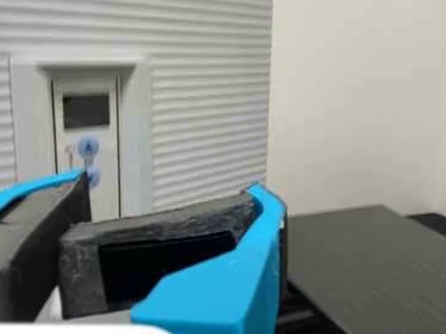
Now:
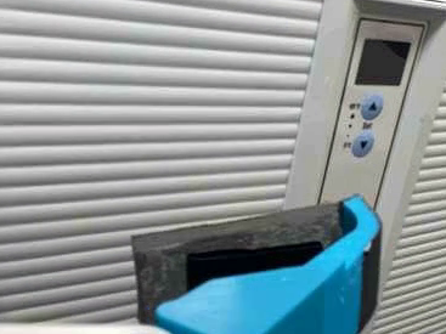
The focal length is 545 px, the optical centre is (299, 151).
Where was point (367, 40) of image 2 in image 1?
[65, 96]
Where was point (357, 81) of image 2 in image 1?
[66, 129]
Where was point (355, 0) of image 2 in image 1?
[40, 66]
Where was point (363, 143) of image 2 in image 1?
[89, 178]
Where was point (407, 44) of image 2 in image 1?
[106, 93]
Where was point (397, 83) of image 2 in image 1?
[107, 124]
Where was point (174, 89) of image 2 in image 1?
out of view
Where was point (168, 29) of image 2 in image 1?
out of view
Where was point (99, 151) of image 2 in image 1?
out of view
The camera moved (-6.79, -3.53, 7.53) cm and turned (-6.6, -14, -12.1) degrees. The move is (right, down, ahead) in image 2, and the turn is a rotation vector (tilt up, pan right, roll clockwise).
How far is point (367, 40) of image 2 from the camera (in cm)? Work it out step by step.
Match in image 1: (65, 96)
Lens distortion: small
Without the rotation = (65, 96) rotated by (6.6, 14, 12.1) degrees = (228, 5)
Shift in x = 228 - 367 = -139 px
Pixels from centre = 228 - 299 = -71 px
Depth = (focal length * move right - pixels from centre * move ahead) / shift = (545 * (-6.79) - (-71) * 7.53) / (-139) = (-3700.55 - (-534.63)) / (-139) = -3165.92 / (-139) = 22.8 cm
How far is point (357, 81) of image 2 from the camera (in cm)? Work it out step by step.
Match in image 1: (66, 129)
Lens distortion: small
Without the rotation = (66, 129) rotated by (6.6, 14, 12.1) degrees = (224, 37)
Shift in x = 224 - 357 = -133 px
Pixels from centre = 224 - 299 = -75 px
Depth = (focal length * move right - pixels from centre * move ahead) / shift = (545 * (-6.79) - (-75) * 7.53) / (-133) = (-3700.55 - (-564.75)) / (-133) = -3135.8 / (-133) = 23.6 cm
